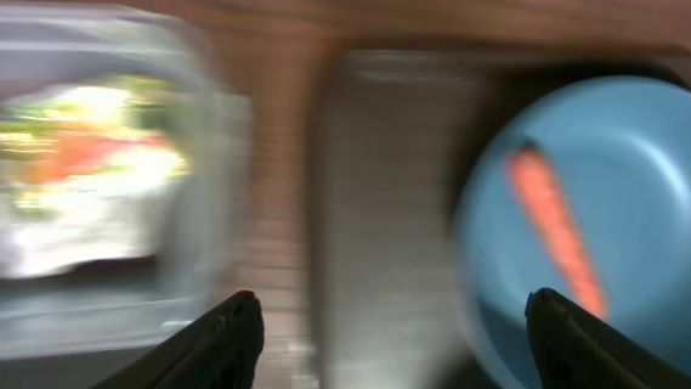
With respect to the gripper tips, the lateral displacement of the carrot seen at (532, 180) is 0.090 metres right.
From the lens, the carrot seen at (532, 180) is about 0.251 metres away.
